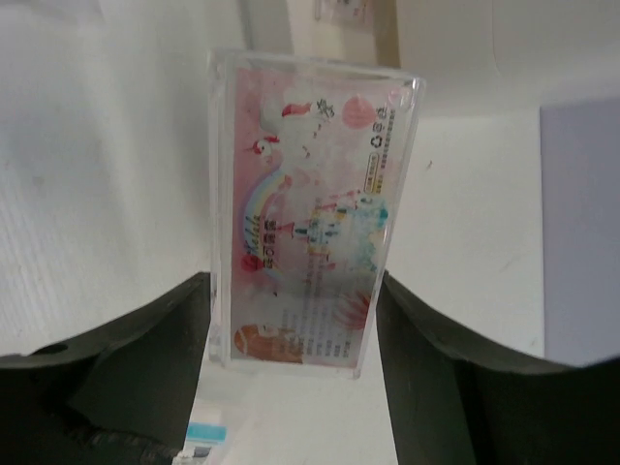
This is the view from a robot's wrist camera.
<question>Distance between the pink-white flat packet at column 305, row 251 and the spot at column 204, row 440 please
A rough figure will do.</question>
<answer>25cm</answer>
<question>Which is nearer in depth, the spot at column 567, row 358 or the spot at column 174, row 90?</question>
<answer>the spot at column 174, row 90</answer>
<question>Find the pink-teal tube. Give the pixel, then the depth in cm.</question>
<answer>This photo doesn't show any pink-teal tube.</answer>
